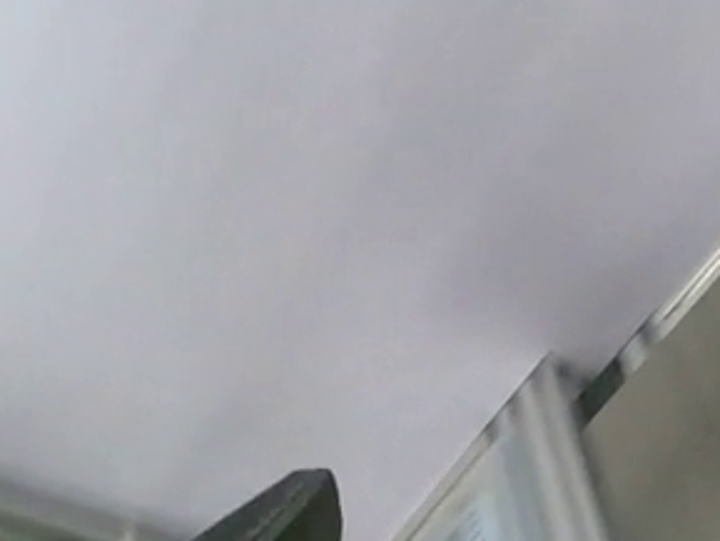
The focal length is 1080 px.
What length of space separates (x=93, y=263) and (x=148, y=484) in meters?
0.20

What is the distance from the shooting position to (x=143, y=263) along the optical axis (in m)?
0.75

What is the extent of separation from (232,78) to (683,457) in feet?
1.15

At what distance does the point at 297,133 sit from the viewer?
702 mm

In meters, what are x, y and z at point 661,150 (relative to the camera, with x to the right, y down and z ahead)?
(0.205, -0.081, 0.715)

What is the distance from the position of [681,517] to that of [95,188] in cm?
41.2

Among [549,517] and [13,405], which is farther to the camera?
[13,405]

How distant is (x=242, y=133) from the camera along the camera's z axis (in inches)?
27.61

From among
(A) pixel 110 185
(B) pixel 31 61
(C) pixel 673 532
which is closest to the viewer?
(C) pixel 673 532

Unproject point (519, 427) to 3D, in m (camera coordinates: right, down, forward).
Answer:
(0.120, 0.117, 0.791)

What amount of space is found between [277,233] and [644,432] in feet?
0.90

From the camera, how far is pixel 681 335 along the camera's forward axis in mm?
663

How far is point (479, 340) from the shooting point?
2.607ft

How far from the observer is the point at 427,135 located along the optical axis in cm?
70.5

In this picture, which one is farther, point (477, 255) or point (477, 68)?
point (477, 255)

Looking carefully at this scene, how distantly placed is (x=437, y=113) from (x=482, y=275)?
0.13 metres

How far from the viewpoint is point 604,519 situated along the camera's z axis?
2.136 feet

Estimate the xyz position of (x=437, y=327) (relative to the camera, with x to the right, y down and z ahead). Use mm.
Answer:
(59, 42, 787)

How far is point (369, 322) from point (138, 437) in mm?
196

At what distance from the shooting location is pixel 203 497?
0.86 m

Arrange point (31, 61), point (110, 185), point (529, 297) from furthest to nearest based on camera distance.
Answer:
point (529, 297) > point (110, 185) > point (31, 61)

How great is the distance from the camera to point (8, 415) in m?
0.81

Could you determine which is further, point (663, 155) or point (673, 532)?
point (663, 155)
